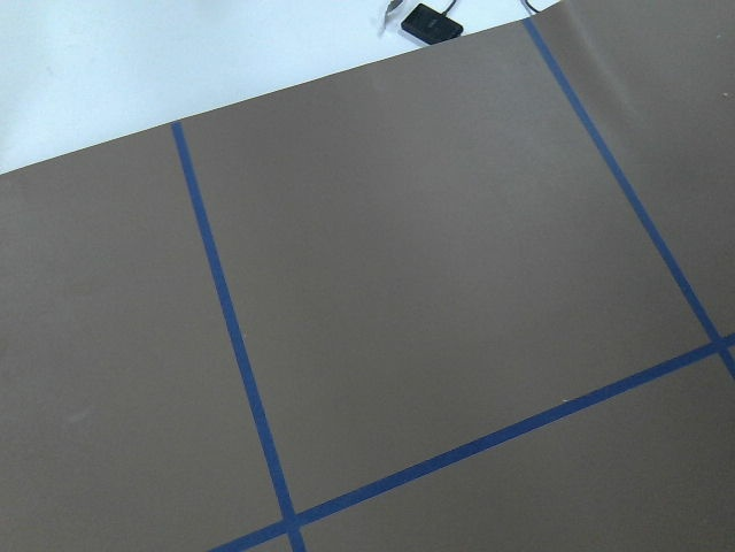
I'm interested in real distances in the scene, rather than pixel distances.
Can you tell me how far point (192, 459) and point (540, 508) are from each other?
11.39 inches

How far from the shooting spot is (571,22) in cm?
59.7

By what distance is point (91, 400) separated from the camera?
18.06 inches

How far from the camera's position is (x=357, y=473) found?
0.442 meters

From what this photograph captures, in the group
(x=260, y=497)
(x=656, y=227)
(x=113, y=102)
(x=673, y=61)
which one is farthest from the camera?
(x=113, y=102)

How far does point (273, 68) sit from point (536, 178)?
15.05 inches

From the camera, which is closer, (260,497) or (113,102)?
(260,497)

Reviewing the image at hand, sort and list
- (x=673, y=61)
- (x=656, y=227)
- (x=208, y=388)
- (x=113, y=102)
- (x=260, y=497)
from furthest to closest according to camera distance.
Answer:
(x=113, y=102) > (x=673, y=61) > (x=656, y=227) > (x=208, y=388) > (x=260, y=497)

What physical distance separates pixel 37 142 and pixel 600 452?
2.346 ft

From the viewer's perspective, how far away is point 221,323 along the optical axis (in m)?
0.483

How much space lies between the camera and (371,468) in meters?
0.443

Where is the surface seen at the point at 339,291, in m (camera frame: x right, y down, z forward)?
(-0.026, 0.012, 0.493)

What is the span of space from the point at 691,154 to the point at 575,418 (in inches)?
11.96

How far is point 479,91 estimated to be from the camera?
0.568 meters

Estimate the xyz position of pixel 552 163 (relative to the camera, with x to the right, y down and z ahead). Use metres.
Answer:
(0.188, -0.116, 0.540)

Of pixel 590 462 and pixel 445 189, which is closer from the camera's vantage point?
pixel 590 462

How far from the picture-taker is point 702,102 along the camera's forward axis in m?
0.566

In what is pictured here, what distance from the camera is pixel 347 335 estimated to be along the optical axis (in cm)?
48.0

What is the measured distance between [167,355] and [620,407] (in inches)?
15.71

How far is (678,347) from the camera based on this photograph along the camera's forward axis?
1.570 ft

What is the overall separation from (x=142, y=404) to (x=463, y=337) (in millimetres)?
286

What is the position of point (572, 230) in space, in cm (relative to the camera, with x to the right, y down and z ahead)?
(19.8, -4.6, 51.6)
